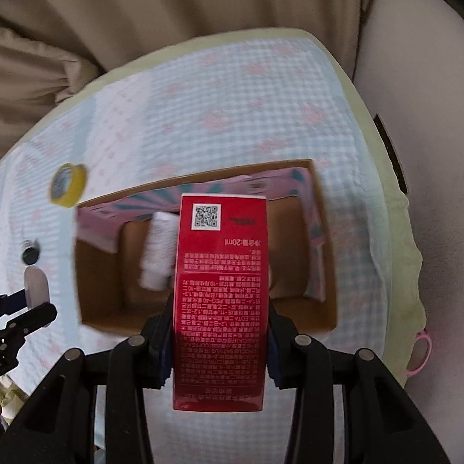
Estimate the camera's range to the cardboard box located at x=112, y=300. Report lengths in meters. 0.311 m.
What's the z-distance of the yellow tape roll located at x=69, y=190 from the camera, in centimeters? 37.1 cm.
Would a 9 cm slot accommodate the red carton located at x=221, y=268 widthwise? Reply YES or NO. YES.
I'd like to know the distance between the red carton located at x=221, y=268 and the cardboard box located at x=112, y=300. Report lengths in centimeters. 28.7 cm.
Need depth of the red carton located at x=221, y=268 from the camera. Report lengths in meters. 0.093 m.
